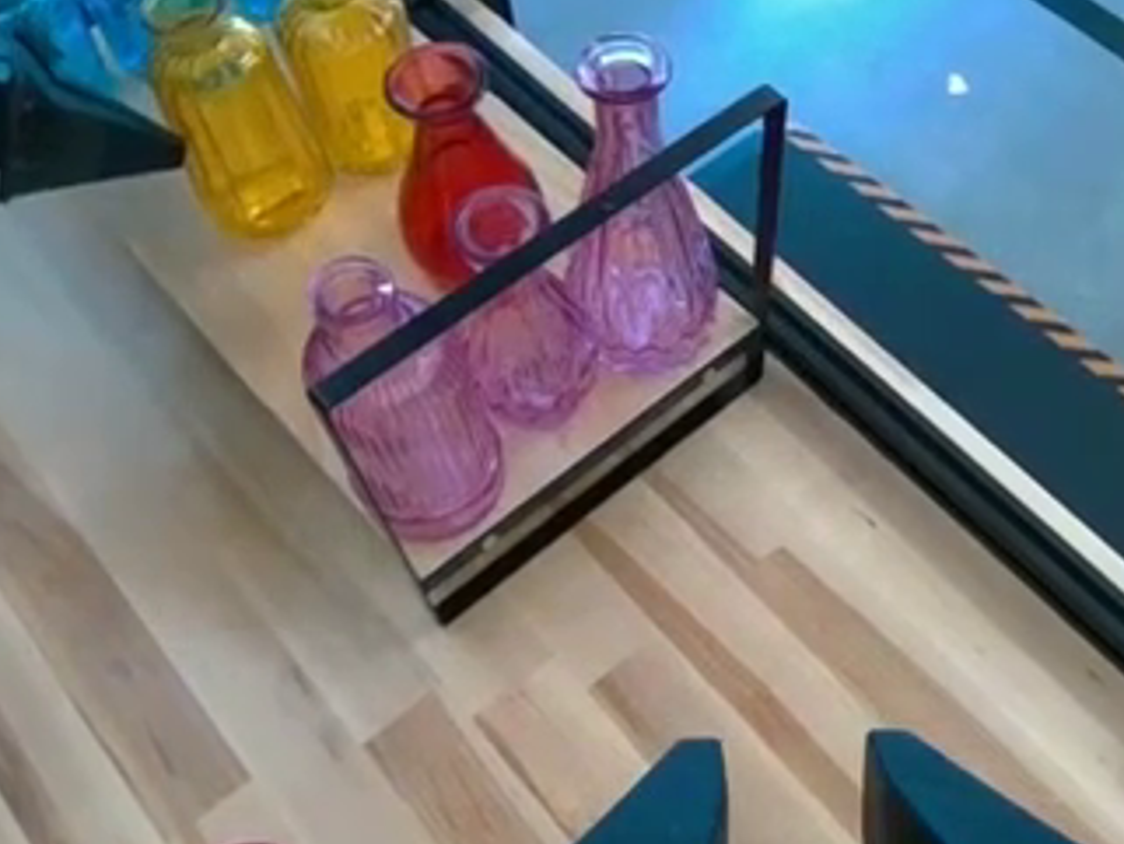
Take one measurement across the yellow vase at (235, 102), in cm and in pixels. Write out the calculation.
Real size ≈ 5.4 cm
Opposite edges: (178, 131), (284, 78)
Size in the image = √((284 − 178)² + (131 − 78)²) = 119 px
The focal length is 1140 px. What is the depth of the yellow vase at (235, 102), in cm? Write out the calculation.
Depth = focal length × real size ÷ size in the image = 1140 × 5.4 ÷ 119 = 51.7 cm
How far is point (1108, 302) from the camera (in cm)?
164.6
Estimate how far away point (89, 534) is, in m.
0.542
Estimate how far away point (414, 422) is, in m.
0.427
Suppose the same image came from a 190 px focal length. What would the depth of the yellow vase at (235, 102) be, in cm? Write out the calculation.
Depth = focal length × real size ÷ size in the image = 190 × 5.4 ÷ 119 = 8.6 cm
